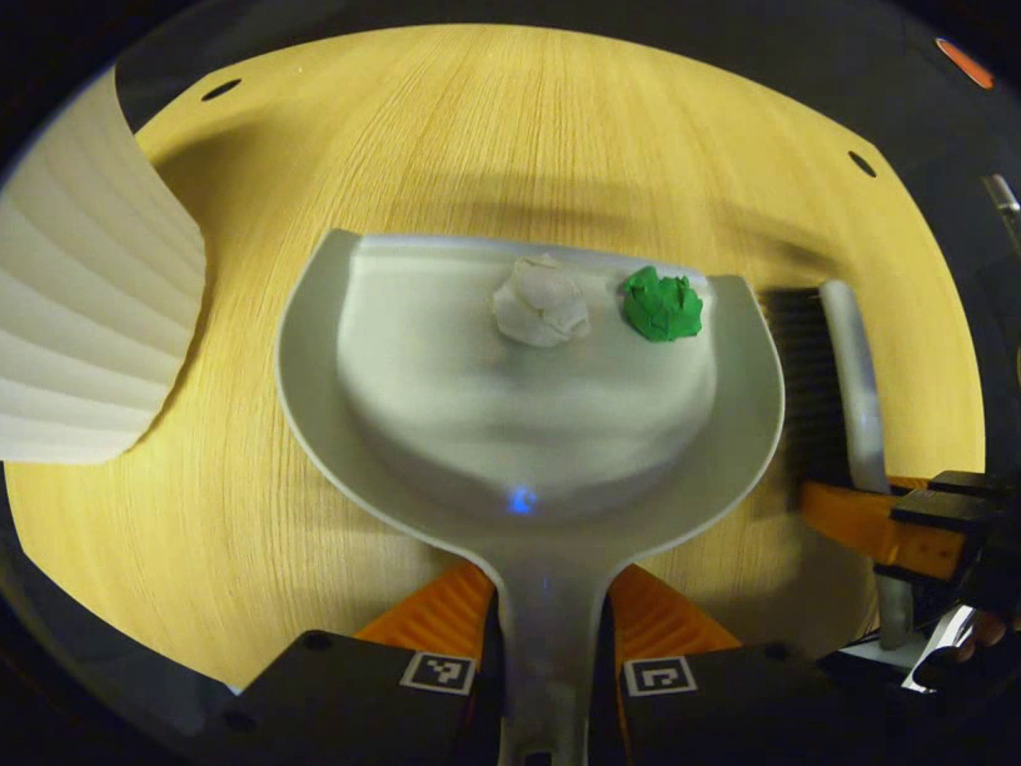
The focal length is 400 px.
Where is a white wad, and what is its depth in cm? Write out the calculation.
Position in the image: (541, 302)
Endpoints: (494, 319), (579, 287)
Apparent size = sqrt((579 - 494)**2 + (319 - 287)**2) = 91 px
Real size ~ 4.0 cm
Depth = focal length * real size / apparent size = 400 * 4.0 / 91 = 17.6 cm
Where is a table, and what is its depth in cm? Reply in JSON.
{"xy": [269, 526], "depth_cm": 14.4}
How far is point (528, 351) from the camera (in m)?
0.174
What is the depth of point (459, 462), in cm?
15.8
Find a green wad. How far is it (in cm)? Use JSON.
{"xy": [661, 304], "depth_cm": 17.3}
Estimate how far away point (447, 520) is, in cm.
13.8
